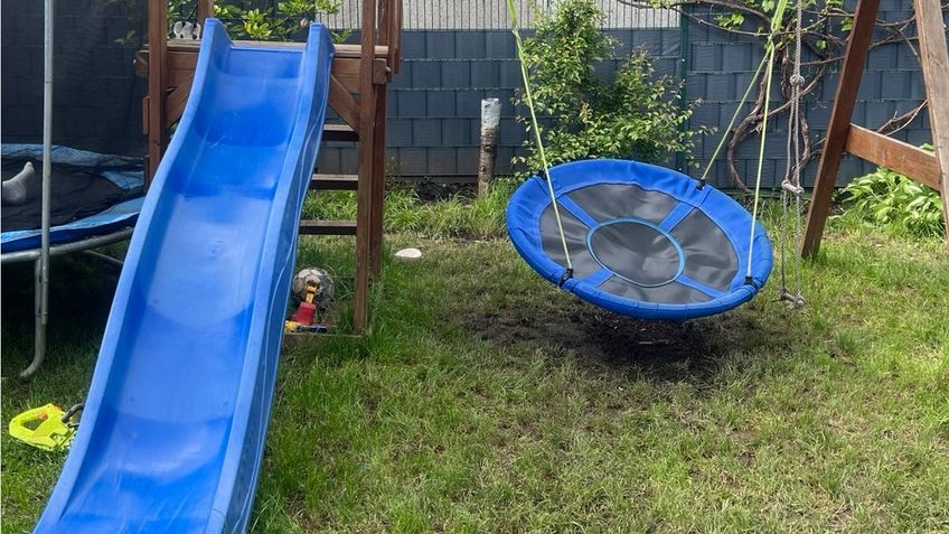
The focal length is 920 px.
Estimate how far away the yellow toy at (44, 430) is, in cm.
277.9
